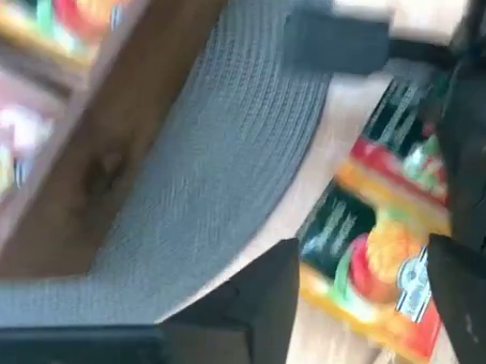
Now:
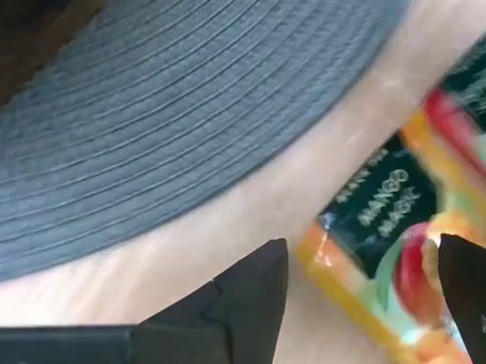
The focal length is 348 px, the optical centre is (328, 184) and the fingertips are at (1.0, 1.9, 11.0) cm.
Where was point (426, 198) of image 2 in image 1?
[366, 216]
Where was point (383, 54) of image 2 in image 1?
[317, 134]
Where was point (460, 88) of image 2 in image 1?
[377, 137]
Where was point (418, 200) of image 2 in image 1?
[357, 220]
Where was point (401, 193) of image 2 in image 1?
[345, 217]
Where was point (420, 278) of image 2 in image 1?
[368, 275]
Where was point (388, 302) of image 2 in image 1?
[346, 294]
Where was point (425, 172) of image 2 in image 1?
[362, 200]
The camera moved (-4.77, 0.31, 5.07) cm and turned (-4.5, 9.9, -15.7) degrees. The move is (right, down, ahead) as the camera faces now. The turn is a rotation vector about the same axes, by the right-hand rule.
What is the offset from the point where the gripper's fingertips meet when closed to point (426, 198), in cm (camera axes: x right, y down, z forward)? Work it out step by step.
Match in image 1: (366, 216)
Lens distortion: small
With the camera's turn undone = (366, 216) rotated by (4.5, -9.9, 15.7) degrees = (300, 190)
Disparity in x = 300 - 426 = -126 px
Pixels from centre = 300 - 328 = -28 px
Depth = (focal length * move right - pixels from centre * move ahead) / disparity = (348 * (-4.77) - (-28) * 5.07) / (-126) = (-1659.96 - (-141.96)) / (-126) = -1518 / (-126) = 12.0 cm
Right of the camera = (x - centre x) * depth / focal length = (426 - 328) * 12.0 / 348 = 3.4 cm
Down from the camera = (y - centre y) * depth / focal length = (198 - 184) * 12.0 / 348 = 0.5 cm
Offset = (right, down, depth) - fingertips = (3.4, 0.5, 12.0) - (1.0, 1.9, 11.0) = (2.4, -1.4, 1.0) cm
Between the fingers? no
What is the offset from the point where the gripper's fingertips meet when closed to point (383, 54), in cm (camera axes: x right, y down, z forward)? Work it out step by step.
Match in image 1: (317, 134)
Lens distortion: small
With the camera's turn undone = (317, 134) rotated by (4.5, -9.9, 15.7) degrees = (274, 95)
Disparity in x = 274 - 383 = -109 px
Pixels from centre = 274 - 328 = -54 px
Depth = (focal length * move right - pixels from centre * move ahead) / disparity = (348 * (-4.77) - (-54) * 5.07) / (-109) = (-1659.96 - (-273.78)) / (-109) = -1386.18 / (-109) = 12.7 cm
Right of the camera = (x - centre x) * depth / focal length = (383 - 328) * 12.7 / 348 = 2.0 cm
Down from the camera = (y - centre y) * depth / focal length = (54 - 184) * 12.7 / 348 = -4.7 cm
Offset = (right, down, depth) - fingertips = (2.0, -4.7, 12.7) - (1.0, 1.9, 11.0) = (1.0, -6.6, 1.7) cm
Between the fingers? no
